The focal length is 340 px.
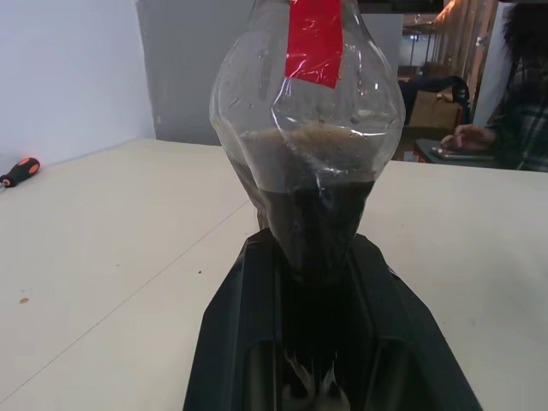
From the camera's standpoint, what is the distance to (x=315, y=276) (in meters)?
0.067

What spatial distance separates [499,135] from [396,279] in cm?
107.1

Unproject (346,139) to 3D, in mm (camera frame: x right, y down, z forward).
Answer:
(14, -13, 65)

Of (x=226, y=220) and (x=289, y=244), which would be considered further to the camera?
(x=226, y=220)

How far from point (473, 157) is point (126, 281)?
97.2 cm

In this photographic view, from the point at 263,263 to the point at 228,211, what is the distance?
0.329 m

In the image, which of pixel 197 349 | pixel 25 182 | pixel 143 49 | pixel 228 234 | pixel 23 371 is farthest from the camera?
pixel 143 49

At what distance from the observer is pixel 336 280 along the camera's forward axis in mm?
68

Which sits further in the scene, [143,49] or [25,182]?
[143,49]

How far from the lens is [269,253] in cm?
7.4

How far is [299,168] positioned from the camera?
0.205ft

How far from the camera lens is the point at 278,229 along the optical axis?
0.066 m

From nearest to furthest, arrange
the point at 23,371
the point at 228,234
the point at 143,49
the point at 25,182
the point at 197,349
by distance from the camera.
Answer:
the point at 197,349, the point at 23,371, the point at 228,234, the point at 25,182, the point at 143,49

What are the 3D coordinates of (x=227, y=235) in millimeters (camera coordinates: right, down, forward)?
(-46, 27, 343)

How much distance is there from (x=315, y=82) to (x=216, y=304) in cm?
4.7

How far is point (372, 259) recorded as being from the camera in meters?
0.071

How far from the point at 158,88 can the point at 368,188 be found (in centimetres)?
80.3

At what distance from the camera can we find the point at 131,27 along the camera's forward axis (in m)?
0.701

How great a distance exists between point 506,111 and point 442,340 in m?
1.065

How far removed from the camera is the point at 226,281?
0.070 m

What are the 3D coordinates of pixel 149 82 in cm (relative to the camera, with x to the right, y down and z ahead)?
(-28.3, -29.1, 76.8)

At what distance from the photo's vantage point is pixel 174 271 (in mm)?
288

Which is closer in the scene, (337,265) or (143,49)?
(337,265)
